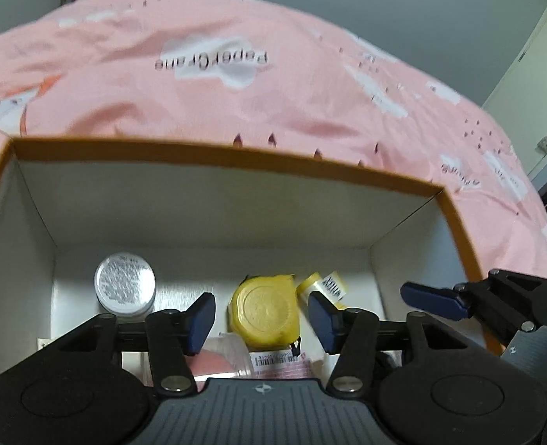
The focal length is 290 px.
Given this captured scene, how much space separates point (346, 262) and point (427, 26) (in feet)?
6.80

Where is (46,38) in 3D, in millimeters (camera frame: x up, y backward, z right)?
(296, -284, -355)

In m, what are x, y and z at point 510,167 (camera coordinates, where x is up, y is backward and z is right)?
(0.180, -0.700, 0.765)

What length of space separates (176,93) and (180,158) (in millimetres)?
248

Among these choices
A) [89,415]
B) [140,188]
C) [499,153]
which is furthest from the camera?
[499,153]

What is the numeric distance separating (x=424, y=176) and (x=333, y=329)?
38.7 centimetres

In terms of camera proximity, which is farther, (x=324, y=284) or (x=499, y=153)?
(x=499, y=153)

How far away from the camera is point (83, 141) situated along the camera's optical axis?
104 mm

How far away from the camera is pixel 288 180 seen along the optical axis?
0.16 meters

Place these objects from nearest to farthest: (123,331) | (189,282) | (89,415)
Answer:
(89,415) < (123,331) < (189,282)

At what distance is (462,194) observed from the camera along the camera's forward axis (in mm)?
456

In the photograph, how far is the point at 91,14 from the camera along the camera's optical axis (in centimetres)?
40.9

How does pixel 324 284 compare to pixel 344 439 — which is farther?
pixel 324 284

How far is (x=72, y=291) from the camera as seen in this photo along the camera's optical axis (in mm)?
162

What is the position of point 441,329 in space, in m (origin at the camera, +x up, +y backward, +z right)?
(-0.035, -0.081, 0.056)

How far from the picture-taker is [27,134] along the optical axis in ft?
0.63

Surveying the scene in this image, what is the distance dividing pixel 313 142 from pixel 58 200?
10.34 inches

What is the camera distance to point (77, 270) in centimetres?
17.0

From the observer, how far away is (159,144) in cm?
12.0

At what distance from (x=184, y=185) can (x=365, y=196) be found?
0.400 feet

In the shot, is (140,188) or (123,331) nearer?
(123,331)

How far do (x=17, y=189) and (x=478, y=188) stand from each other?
2.353ft

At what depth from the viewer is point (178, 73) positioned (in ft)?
1.19
